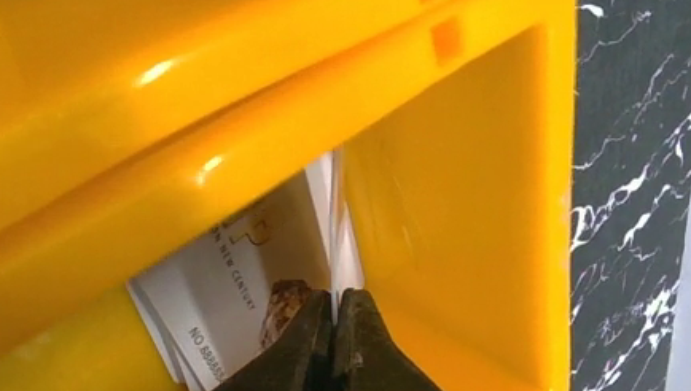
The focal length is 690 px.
how far away is the point at (448,50) from the camera in this shot
=> Approx. 10.0 centimetres.
In the actual world, the point at (11,85) is how far from the point at (172,382)?
=> Approx. 12.5 centimetres.
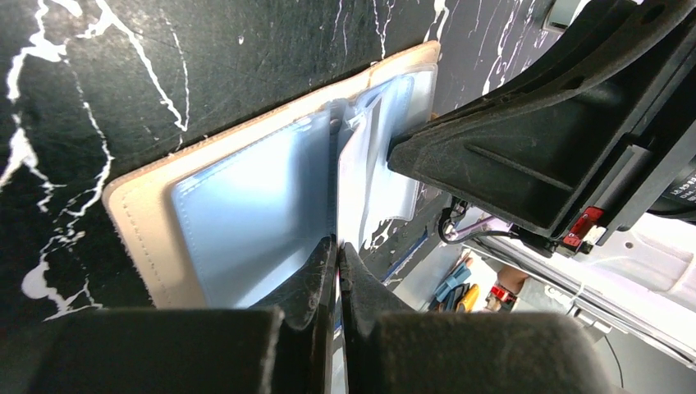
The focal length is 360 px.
how far away is the point at (494,209) from the camera in this shot
=> Approx. 16.5 centimetres.
In the actual world, the point at (512,85) is how far from the point at (542,38)?
=> Approx. 28.7 centimetres.
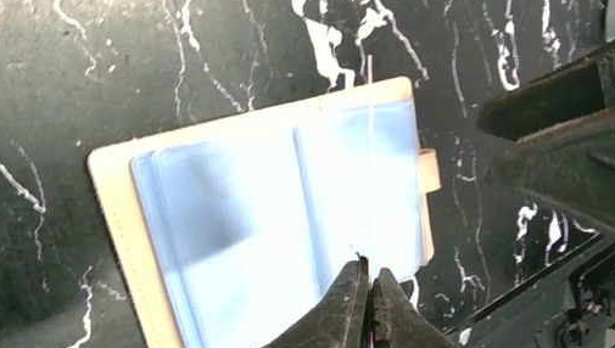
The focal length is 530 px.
how far away is the point at (177,13) from the camera in this shot
=> Approx. 21.6 centimetres.
In the actual world, the point at (587,290) is how far from the point at (393,138)?
=> Approx. 25.6 centimetres.
